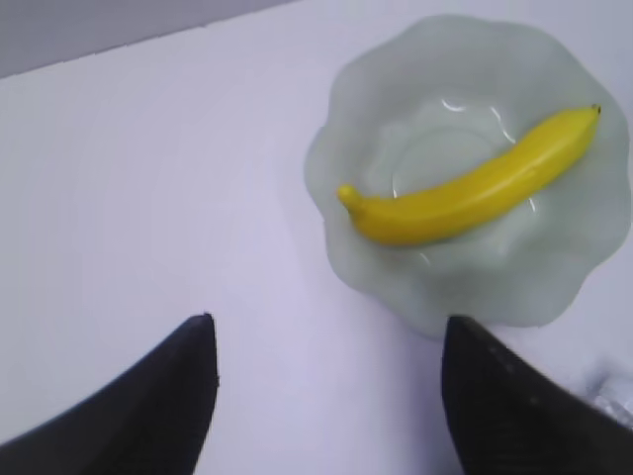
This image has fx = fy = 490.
The distance from the camera to point [488, 330] is 0.36 metres.
The 3D distance between point [305, 450] and point [197, 15] comes to 0.36 metres.
The distance separating point [488, 330] and point [400, 432] is roughly 0.10 metres.
The picture puts point [305, 450] at a depth of 0.37 metres.
Along the camera's viewing axis, point [298, 303] is 0.38 metres out.
